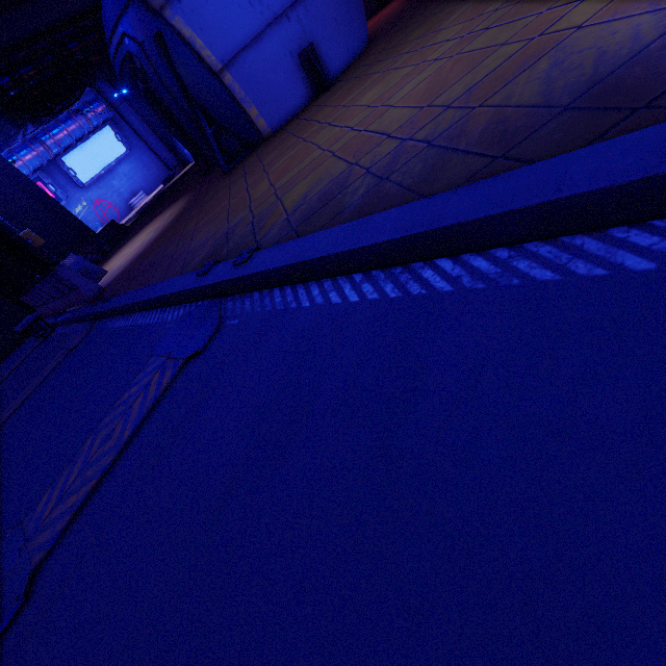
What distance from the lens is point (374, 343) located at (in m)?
1.75

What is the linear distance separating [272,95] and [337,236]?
7.98 meters

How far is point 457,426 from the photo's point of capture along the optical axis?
4.02 feet

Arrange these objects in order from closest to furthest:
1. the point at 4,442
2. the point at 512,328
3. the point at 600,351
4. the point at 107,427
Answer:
1. the point at 600,351
2. the point at 512,328
3. the point at 107,427
4. the point at 4,442

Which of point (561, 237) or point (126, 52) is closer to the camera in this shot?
point (561, 237)

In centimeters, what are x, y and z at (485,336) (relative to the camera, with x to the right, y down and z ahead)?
(64, 2, 140)

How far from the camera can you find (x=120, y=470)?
7.94 feet

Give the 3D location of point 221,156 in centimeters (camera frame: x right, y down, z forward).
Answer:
(-303, -478, 902)

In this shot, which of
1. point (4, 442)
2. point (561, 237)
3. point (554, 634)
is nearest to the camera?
point (554, 634)

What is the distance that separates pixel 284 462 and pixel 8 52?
28.1 meters

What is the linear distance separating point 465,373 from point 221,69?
9574 mm

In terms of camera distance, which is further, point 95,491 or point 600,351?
point 95,491

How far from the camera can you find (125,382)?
11.6ft

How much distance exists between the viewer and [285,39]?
7754mm

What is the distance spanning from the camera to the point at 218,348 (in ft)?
9.16

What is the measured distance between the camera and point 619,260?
1.28m

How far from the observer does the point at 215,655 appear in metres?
1.20

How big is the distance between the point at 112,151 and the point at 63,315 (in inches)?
1442

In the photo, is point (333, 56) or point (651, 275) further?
point (333, 56)

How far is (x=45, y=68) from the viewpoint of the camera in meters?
19.6

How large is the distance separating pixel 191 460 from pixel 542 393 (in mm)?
1879

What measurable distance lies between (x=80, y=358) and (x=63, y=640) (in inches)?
192

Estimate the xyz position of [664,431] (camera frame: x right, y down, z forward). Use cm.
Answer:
(89, 27, 90)
